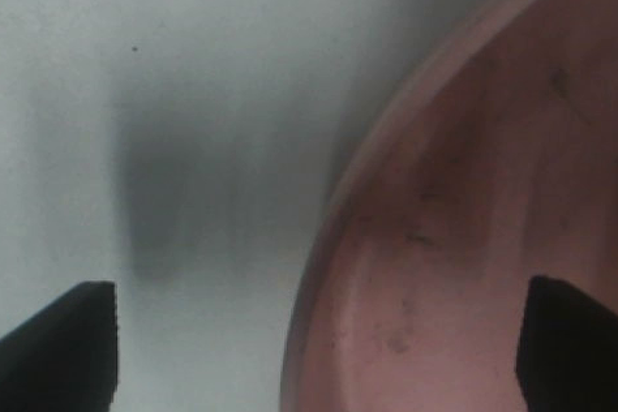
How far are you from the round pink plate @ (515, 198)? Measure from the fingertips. 1.7 in
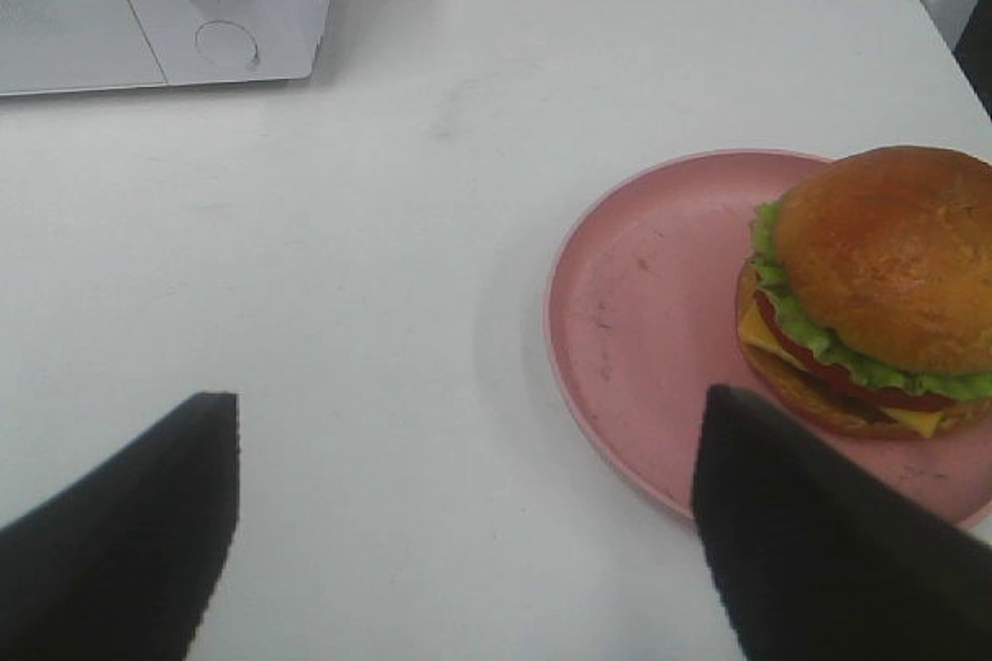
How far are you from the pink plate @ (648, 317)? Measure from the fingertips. 11.5 in
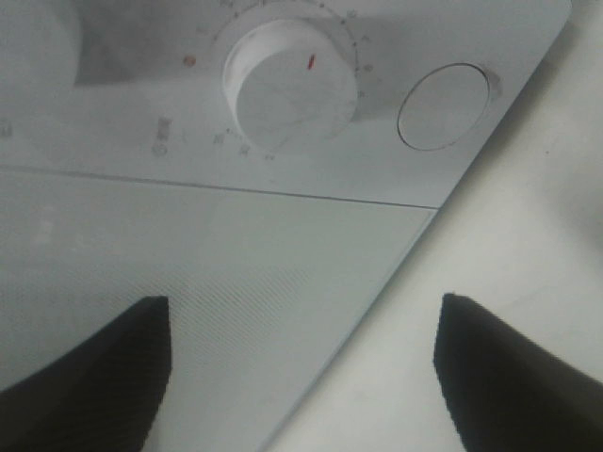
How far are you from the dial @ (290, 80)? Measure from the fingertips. 2.6 in
